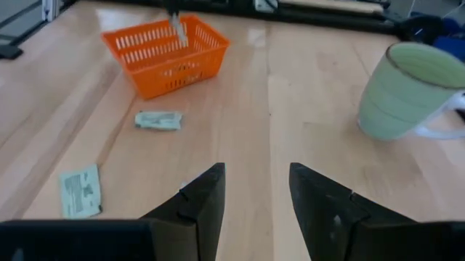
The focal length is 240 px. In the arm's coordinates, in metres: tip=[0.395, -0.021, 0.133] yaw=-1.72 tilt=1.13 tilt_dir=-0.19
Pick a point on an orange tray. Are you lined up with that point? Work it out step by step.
Orange tray: pixel (165, 65)
Going straight down, the gripper lands at: (234, 259)
Offset right in the image ≈ -0.094 m
Offset up in the image ≈ 0.207 m
Image right, in the arm's axes = (cos(yaw), sin(yaw)) = (cos(-1.72), sin(-1.72)) = (-0.149, -0.989)
Image up, in the arm's axes = (-sin(yaw), cos(yaw)) = (0.989, -0.149)
Move = offset right · image right + offset up · image up = -0.094 · (-0.149, -0.989) + 0.207 · (0.989, -0.149) = (0.219, 0.062) m
New position = tip + move = (0.395, -0.021) + (0.219, 0.062) = (0.614, 0.041) m
Length of the move = √(0.219² + 0.062²) = 0.228 m
Lined up (within 0.02 m)? 0.228 ≥ 0.02, so no
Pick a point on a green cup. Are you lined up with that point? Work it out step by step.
Green cup: pixel (415, 86)
Going straight down, the gripper lands at: (234, 259)
Offset right in the image ≈ 0.178 m
Offset up in the image ≈ 0.137 m
Image right, in the arm's axes = (cos(yaw), sin(yaw)) = (cos(-1.72), sin(-1.72)) = (-0.149, -0.989)
Image up, in the arm's axes = (-sin(yaw), cos(yaw)) = (0.989, -0.149)
Move = offset right · image right + offset up · image up = 0.178 · (-0.149, -0.989) + 0.137 · (0.989, -0.149) = (0.109, -0.196) m
New position = tip + move = (0.395, -0.021) + (0.109, -0.196) = (0.504, -0.217) m
Length of the move = √(0.109² + (-0.196)²) = 0.224 m
Lined up (within 0.02 m)? 0.224 ≥ 0.02, so no
